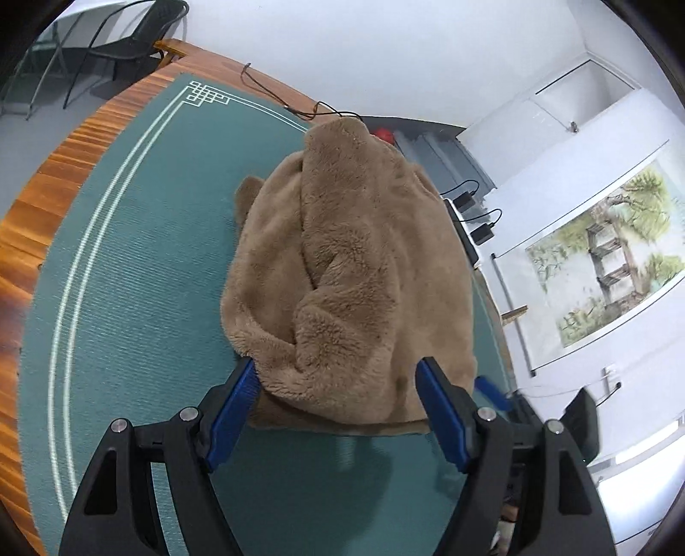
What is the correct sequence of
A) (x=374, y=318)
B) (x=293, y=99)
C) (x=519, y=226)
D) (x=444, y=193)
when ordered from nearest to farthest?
(x=374, y=318) → (x=293, y=99) → (x=519, y=226) → (x=444, y=193)

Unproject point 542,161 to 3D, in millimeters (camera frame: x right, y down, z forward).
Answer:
(1438, -917, 1246)

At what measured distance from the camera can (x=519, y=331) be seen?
49.69 inches

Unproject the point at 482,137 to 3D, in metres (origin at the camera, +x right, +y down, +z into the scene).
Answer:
(1.245, -1.325, 1.715)

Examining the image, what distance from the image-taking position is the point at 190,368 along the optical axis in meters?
0.139

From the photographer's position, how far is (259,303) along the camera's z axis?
0.134 m

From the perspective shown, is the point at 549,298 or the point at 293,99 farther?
the point at 549,298

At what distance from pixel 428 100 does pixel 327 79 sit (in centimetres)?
81.8

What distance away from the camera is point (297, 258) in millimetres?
147

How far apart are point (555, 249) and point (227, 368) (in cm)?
171.3

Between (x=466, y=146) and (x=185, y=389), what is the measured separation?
2.481m

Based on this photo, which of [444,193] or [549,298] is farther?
[444,193]

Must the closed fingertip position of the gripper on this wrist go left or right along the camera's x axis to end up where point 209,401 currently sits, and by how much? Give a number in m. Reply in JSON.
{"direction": "left", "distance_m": 0.045}

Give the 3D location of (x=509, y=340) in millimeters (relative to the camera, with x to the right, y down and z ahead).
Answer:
(1021, 289, 1295)

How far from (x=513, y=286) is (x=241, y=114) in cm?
162.1

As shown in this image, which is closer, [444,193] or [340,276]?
[340,276]

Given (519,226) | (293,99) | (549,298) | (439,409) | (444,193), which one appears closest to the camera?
(439,409)

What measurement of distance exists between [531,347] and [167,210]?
164.7 cm

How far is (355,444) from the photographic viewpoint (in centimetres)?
18.9

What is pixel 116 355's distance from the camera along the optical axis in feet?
0.360

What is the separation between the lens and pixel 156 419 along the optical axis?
4.34 inches

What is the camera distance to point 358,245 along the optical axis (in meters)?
0.134

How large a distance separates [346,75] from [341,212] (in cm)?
191.5

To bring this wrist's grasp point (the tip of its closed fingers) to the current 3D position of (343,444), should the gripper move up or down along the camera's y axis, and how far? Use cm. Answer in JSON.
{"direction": "down", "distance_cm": 8.6}

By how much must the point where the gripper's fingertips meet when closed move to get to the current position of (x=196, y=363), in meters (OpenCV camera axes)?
(-0.087, 0.010, 0.012)

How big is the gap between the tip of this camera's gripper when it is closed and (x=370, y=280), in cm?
4.4

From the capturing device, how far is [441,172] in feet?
5.609
